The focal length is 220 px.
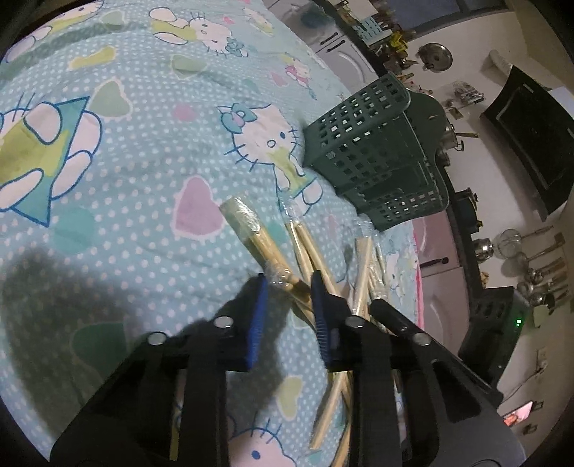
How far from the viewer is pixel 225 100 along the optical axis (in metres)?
0.15

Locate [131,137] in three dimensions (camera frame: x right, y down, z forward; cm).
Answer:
(-8.0, -4.7, 8.6)

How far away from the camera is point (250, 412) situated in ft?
0.29

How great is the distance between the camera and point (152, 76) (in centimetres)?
10.1

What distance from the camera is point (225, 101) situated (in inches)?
5.81

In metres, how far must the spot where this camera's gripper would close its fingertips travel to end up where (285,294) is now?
0.008

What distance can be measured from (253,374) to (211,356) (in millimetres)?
52

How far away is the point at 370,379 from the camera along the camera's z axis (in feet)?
0.17

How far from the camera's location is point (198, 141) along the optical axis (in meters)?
0.12

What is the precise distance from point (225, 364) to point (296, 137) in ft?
0.67

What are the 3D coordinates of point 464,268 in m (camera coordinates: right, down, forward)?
(0.520, 0.116, 0.486)

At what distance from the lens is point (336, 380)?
136 millimetres

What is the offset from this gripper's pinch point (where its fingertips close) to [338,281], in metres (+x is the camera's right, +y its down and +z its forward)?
(0.045, 0.011, 0.054)

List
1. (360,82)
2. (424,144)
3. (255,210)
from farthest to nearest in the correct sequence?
(360,82) > (424,144) > (255,210)

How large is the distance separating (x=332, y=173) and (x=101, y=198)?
0.662 ft

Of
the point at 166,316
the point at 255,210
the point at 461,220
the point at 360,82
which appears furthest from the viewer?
the point at 360,82

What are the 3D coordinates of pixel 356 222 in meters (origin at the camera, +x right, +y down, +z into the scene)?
(0.083, -0.007, 0.253)

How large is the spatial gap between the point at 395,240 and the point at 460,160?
1303mm

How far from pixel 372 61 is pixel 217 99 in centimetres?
138.5

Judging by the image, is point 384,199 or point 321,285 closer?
point 321,285

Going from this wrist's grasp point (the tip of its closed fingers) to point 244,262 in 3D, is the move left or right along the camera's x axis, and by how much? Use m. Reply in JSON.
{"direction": "left", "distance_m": 0.023}

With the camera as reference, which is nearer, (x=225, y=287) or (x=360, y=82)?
(x=225, y=287)

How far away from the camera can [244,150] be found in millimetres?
147

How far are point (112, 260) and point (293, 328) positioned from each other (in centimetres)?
11.0

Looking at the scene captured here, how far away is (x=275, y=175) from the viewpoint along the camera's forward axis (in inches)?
6.46

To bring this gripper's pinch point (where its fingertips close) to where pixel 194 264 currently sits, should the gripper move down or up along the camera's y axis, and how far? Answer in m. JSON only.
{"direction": "up", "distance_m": 0.018}
